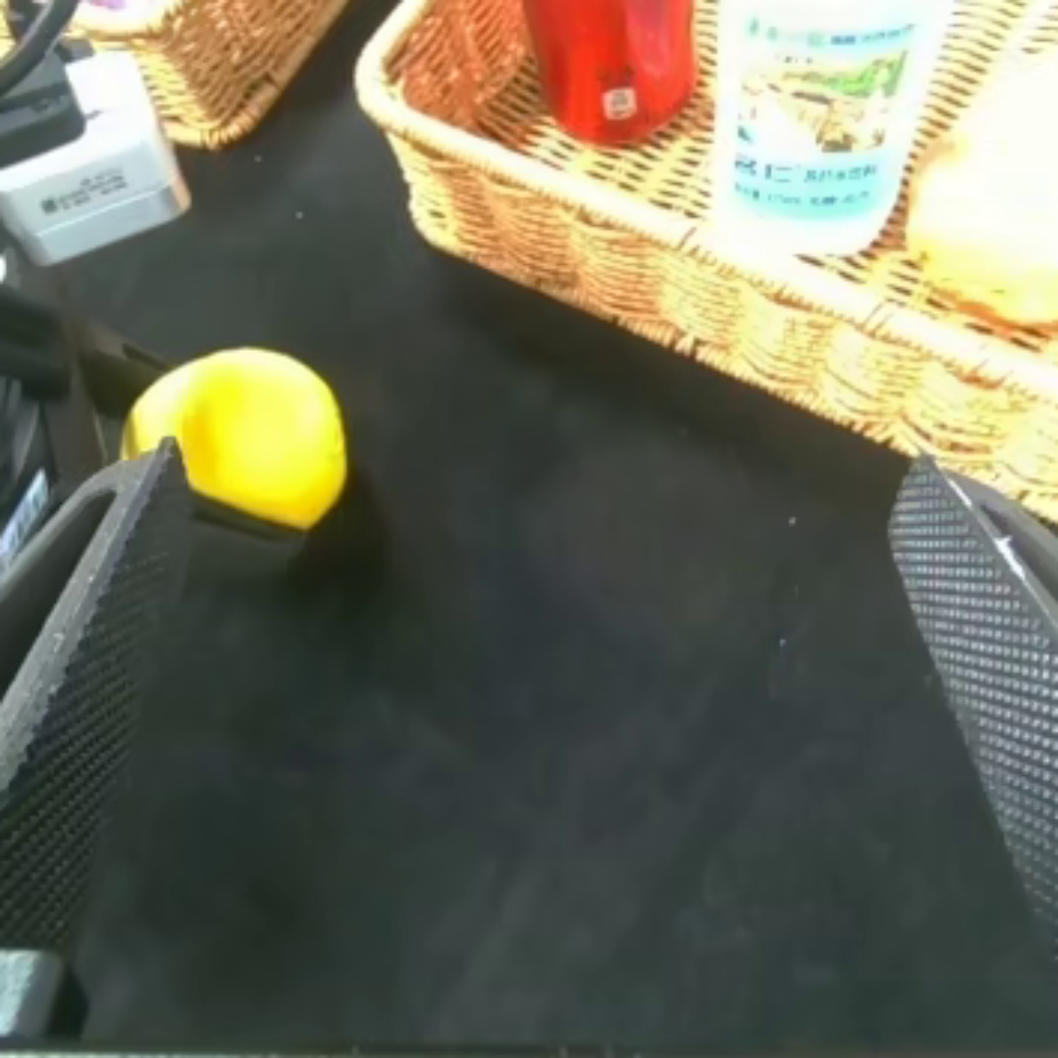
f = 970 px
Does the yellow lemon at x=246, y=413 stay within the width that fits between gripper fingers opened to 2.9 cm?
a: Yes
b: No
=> b
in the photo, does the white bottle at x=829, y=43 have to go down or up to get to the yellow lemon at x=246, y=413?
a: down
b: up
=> a
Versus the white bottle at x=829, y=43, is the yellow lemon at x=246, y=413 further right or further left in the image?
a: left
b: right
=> a
